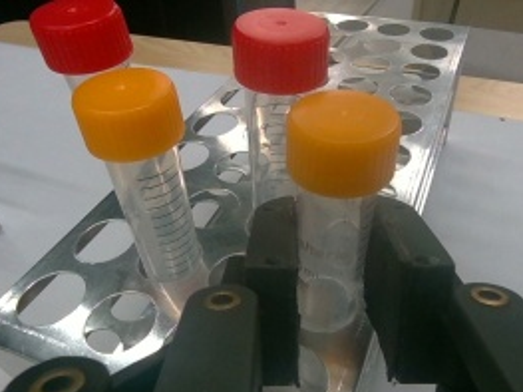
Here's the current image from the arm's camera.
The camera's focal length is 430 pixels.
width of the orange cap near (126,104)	0.020 meters
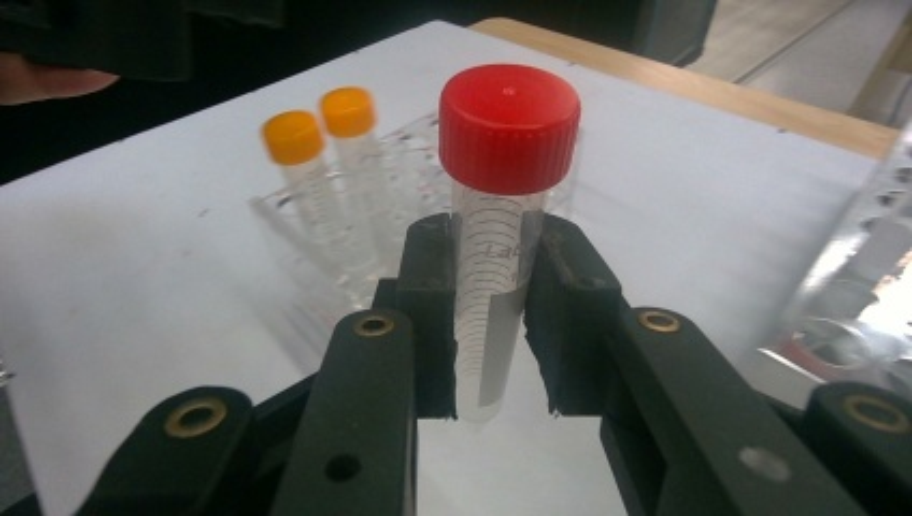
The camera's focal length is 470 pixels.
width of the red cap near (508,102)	0.018 meters
